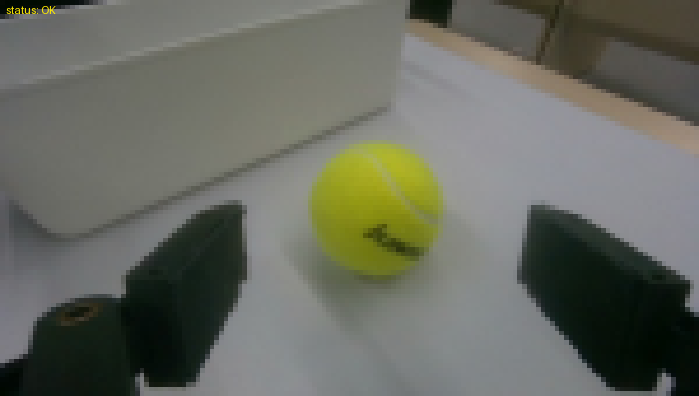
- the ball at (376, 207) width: 64 millimeters
